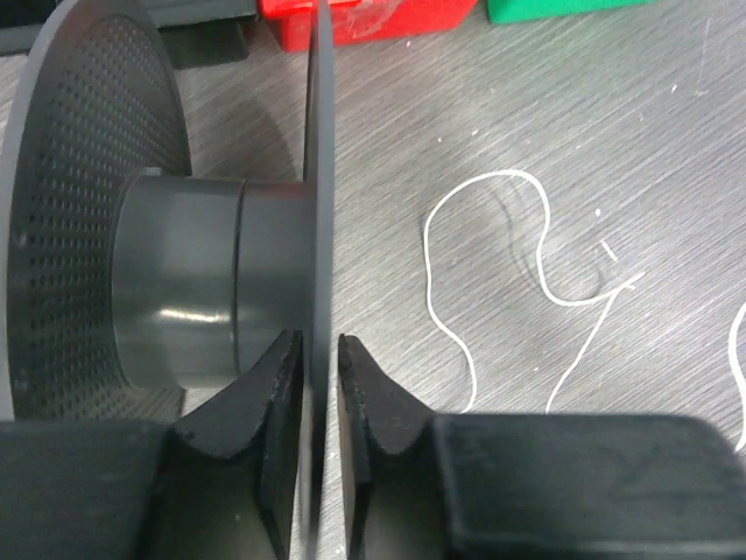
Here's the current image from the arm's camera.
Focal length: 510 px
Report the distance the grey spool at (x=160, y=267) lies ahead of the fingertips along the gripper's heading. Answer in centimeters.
Roughly 2.7 cm.

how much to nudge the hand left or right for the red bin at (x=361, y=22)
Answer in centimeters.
Probably 2.0 cm to the right.

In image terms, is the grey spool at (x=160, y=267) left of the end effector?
yes

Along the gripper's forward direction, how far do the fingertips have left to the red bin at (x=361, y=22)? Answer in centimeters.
It's 17.7 cm.

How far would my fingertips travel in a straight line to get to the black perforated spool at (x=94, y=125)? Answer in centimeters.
I estimate 9.4 cm.

